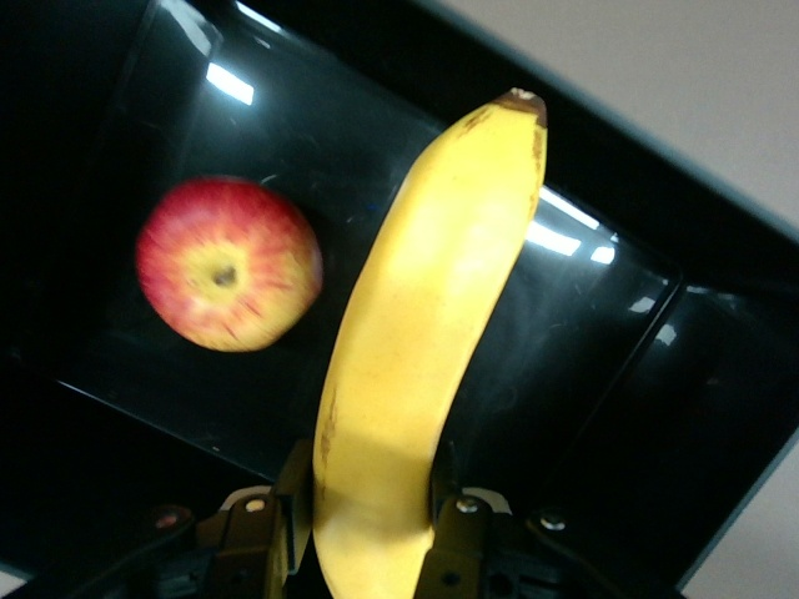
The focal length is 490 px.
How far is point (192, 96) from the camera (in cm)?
23.3
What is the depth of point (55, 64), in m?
0.189
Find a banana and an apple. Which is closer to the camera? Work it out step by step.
Banana: pixel (451, 237), depth ≈ 12.0 cm
Apple: pixel (229, 256), depth ≈ 18.4 cm
Compare the depths: 12.0 < 18.4
Closer to the camera: banana
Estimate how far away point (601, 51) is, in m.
0.237
